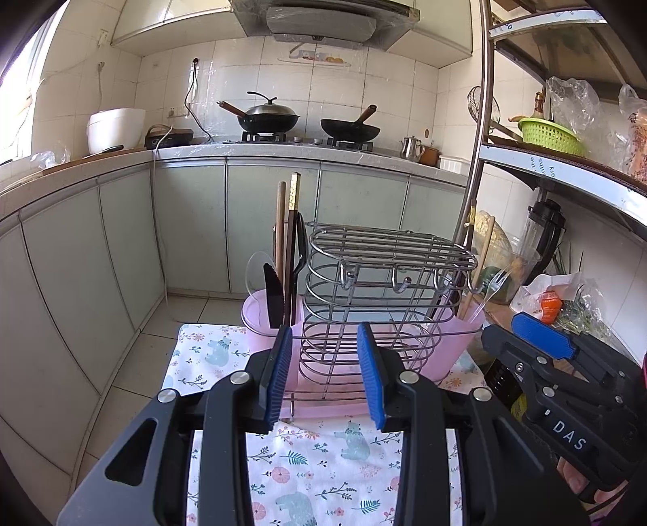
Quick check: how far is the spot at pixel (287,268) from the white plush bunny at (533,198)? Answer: I can't answer that: there isn't a white plush bunny in the photo.
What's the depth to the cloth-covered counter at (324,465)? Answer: About 0.223 metres from the camera.
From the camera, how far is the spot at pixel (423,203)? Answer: Estimated at 1.054 metres.
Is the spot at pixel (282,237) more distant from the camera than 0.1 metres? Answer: Yes.
